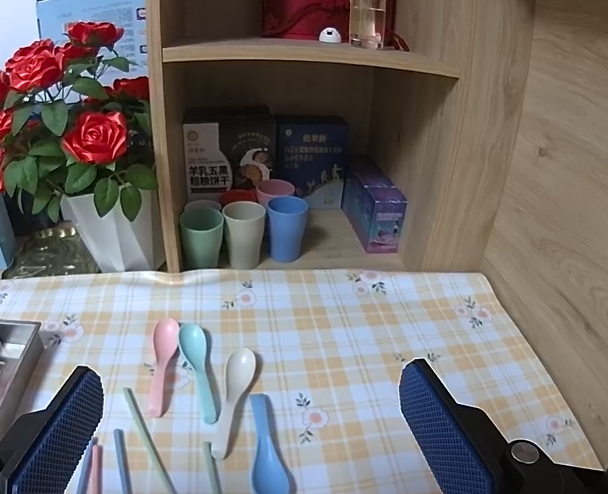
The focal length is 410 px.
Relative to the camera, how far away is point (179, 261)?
0.613 m

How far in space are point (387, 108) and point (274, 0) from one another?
313mm

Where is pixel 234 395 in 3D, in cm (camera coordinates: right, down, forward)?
(-7.8, 17.3, 44.8)

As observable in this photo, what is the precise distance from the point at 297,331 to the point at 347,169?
44.5 cm

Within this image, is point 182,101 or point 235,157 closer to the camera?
point 182,101

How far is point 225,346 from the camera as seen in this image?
51.8 cm

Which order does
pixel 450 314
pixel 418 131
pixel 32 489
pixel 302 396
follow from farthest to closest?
pixel 418 131 → pixel 450 314 → pixel 302 396 → pixel 32 489

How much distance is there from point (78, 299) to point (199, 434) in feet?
1.013

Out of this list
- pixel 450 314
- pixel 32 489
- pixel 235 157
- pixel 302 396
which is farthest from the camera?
pixel 235 157

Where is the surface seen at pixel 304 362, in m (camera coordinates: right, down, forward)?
(0.002, 0.146, 0.508)

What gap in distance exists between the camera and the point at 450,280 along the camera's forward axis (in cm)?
67.6

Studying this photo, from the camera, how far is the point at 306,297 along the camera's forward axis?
2.030 ft

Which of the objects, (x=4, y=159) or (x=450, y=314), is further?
(x=450, y=314)

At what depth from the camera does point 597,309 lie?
0.429m

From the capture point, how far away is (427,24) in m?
0.582

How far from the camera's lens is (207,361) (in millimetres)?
491

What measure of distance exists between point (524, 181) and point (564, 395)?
0.327 meters

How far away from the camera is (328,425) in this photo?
427 millimetres

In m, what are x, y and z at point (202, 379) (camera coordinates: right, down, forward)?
(-0.114, 0.152, 0.441)

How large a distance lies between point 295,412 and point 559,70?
0.580 meters

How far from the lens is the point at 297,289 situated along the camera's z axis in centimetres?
63.4

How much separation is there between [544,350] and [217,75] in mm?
788
